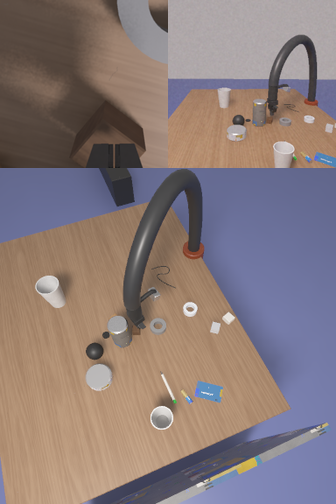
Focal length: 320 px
1. How far sideways, vertically and forward or back is the block seen at (106, 131) from the tool tip in cm? Just the number. Use signs: + is right and down and forward.
-0.3, -0.3, 1.7
